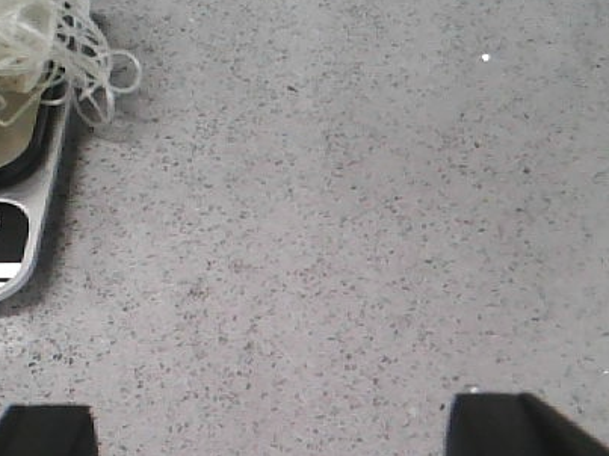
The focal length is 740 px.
In camera coordinates, the spot at (124, 32) has a depth of 43 centimeters.
From the spot at (307, 449) to the spot at (414, 38) it is 25 centimeters.
Straight-line distance, the spot at (248, 200) to the spot at (124, 32): 14 centimeters.
The spot at (434, 135) lies at a distance from the spot at (200, 338) of about 16 centimeters.
The camera sees the spot at (414, 38) at a depth of 43 centimeters.
Between the spot at (367, 384) and the spot at (434, 135), the object deeper in the scene is the spot at (434, 135).
The distance between the lens and the spot at (248, 200) is 36 centimeters.
From where the picture was taken, the spot at (200, 338) is about 31 centimeters away.
